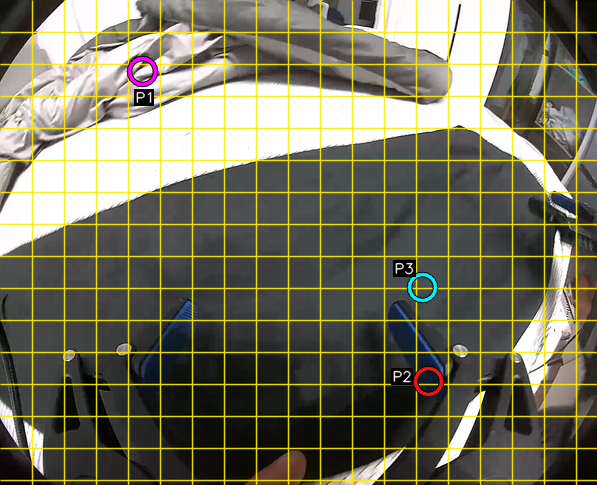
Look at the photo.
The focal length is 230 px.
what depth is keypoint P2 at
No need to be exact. 7 centimetres
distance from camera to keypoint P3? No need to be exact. 17 centimetres
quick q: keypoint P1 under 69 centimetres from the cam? yes
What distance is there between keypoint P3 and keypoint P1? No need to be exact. 68 centimetres
